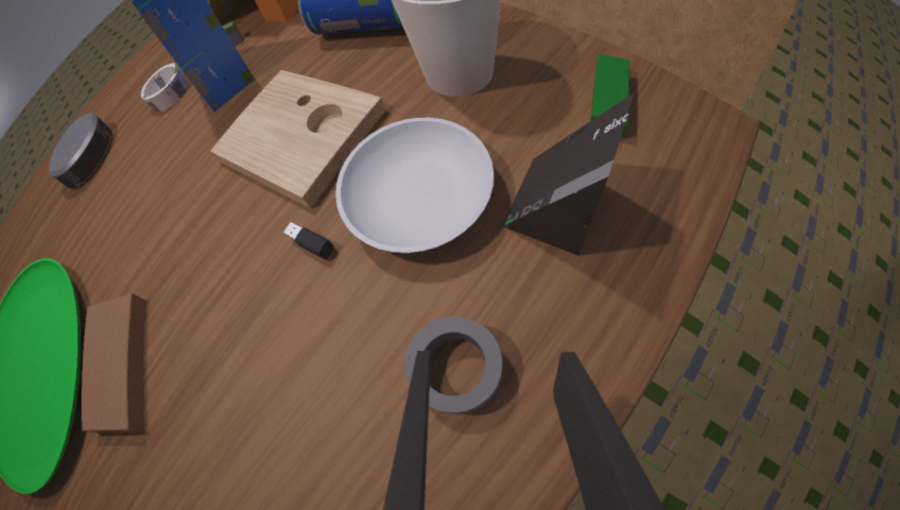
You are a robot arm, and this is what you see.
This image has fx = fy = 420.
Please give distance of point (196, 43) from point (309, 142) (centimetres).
14.7 centimetres

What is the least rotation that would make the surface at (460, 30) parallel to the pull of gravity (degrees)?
7°

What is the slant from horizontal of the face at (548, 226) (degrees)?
90°

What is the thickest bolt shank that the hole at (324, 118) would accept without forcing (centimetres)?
2.8 centimetres

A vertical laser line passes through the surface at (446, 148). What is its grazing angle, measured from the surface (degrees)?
51°

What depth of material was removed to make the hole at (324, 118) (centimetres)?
1.2 centimetres

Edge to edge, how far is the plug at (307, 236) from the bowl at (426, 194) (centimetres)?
1.7 centimetres

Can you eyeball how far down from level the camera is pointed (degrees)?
66°

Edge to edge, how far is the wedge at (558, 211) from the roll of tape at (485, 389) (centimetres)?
6.3 centimetres

